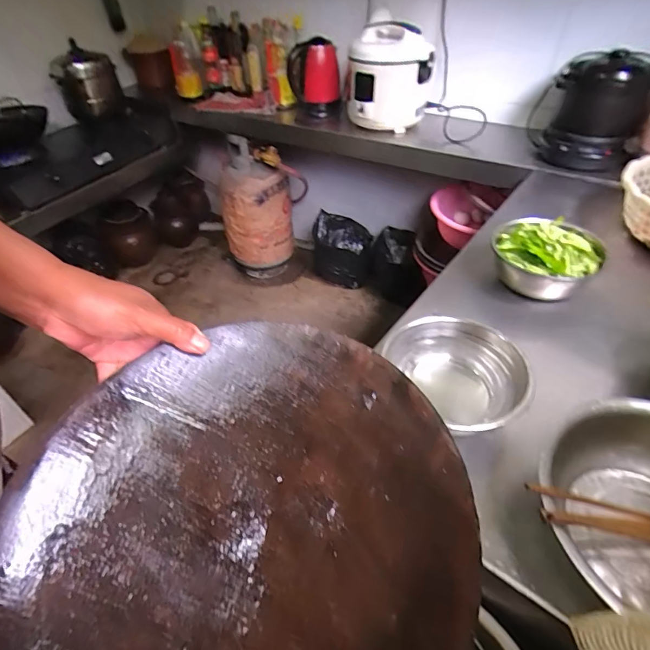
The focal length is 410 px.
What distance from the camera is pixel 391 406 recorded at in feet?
1.362

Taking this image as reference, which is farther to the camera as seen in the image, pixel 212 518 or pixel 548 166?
pixel 548 166

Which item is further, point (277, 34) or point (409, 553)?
point (277, 34)

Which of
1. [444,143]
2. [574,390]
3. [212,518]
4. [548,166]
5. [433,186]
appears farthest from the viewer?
[433,186]

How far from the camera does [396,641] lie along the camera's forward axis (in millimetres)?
364

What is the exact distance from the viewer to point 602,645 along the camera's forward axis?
0.231 m

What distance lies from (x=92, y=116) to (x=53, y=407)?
1188 millimetres

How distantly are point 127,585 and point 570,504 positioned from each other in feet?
1.344

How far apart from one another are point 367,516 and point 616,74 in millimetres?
1282

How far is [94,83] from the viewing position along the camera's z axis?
1625mm

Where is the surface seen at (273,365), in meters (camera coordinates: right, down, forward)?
(-0.047, 0.037, 0.372)

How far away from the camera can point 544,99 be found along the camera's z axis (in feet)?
3.967

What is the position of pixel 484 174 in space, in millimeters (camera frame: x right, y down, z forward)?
(458, -433, 1210)

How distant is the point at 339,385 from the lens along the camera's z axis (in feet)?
1.294

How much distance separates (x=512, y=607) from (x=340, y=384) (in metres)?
0.334

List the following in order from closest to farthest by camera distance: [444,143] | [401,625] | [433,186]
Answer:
[401,625], [444,143], [433,186]

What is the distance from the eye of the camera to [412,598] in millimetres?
379

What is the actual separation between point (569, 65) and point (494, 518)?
1277mm

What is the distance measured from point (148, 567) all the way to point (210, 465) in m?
0.081

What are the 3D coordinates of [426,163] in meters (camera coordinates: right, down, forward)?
(0.310, -0.495, 1.279)

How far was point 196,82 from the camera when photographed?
67.53 inches

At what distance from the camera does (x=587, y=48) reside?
45.04 inches

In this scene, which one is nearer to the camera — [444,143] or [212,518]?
[212,518]
